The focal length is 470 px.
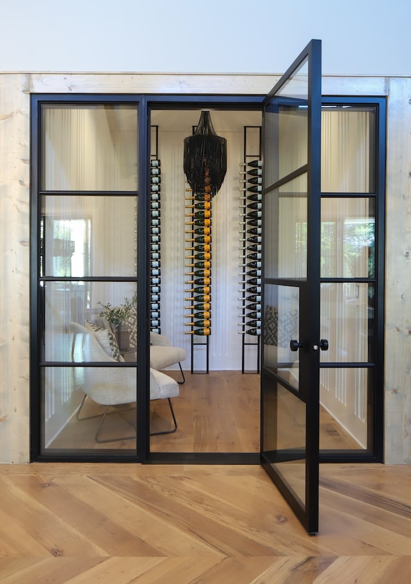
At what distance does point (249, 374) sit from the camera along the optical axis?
5719 mm

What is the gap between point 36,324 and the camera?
293cm

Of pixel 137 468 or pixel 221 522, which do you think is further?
pixel 137 468

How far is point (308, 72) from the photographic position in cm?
216

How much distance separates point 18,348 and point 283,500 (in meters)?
1.82

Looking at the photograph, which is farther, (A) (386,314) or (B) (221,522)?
(A) (386,314)

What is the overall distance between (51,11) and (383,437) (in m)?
3.38

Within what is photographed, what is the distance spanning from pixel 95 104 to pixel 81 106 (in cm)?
9

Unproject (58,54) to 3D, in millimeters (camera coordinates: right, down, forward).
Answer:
(-912, -1473, 2881)

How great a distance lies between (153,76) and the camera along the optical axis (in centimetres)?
289

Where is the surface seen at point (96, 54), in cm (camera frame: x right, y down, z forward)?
(-67, -147, 288)

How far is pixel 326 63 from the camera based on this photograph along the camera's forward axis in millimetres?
2904

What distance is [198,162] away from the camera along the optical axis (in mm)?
4344

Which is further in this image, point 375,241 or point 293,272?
point 375,241

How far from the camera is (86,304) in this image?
2.95m

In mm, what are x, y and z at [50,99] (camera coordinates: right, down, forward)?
(-965, -1196, 2895)

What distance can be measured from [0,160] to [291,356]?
6.99ft

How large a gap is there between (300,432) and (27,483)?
5.20 ft

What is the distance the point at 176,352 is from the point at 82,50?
110 inches

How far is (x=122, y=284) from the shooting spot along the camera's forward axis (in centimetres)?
295

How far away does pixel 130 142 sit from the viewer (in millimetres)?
2924
